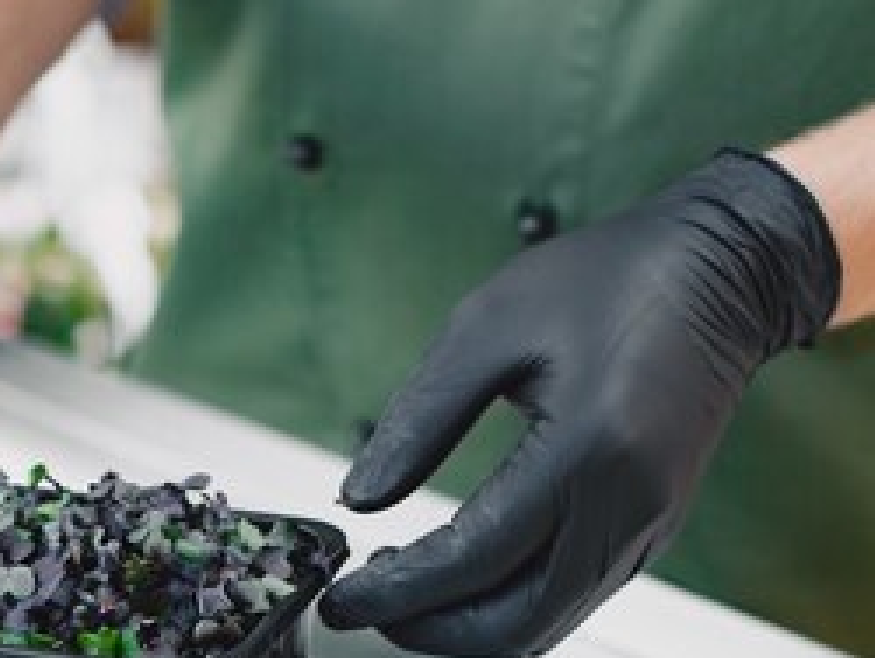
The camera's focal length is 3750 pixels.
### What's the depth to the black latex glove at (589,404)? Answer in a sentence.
The black latex glove at (589,404) appears at a camera distance of 1.073 m.

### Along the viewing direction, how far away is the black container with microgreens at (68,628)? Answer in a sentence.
Along the camera's viewing axis, the black container with microgreens at (68,628) is 1.020 m out.

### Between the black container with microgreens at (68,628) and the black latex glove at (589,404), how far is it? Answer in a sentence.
As the crow flies, the black latex glove at (589,404) to the black container with microgreens at (68,628) is 0.170 m.

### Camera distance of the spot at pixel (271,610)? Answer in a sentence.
Along the camera's viewing axis, the spot at pixel (271,610) is 1.028 m out.

